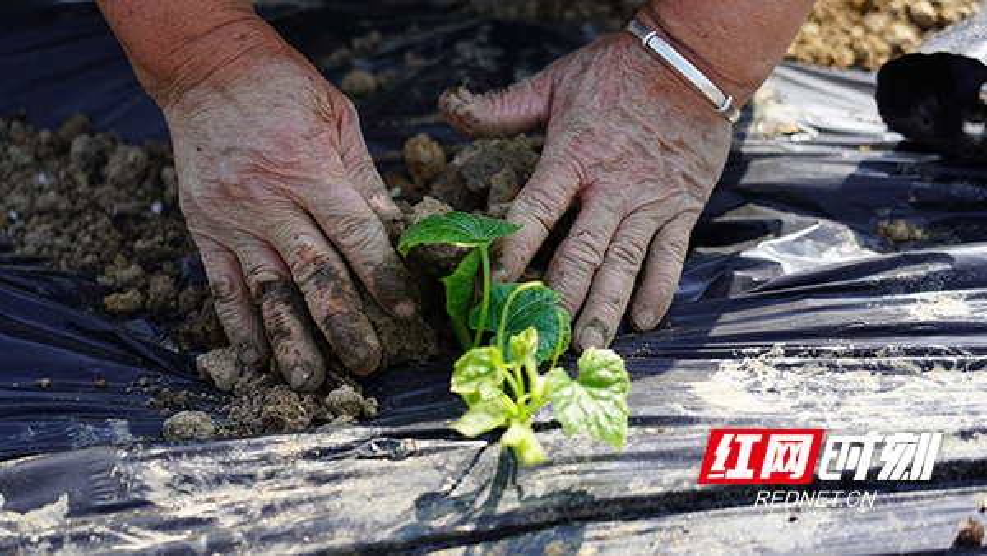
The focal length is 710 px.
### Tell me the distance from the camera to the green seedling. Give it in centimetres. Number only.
31.0

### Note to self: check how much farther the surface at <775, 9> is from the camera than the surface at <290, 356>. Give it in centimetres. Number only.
6.4

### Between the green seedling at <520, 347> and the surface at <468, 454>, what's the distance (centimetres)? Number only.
6.4

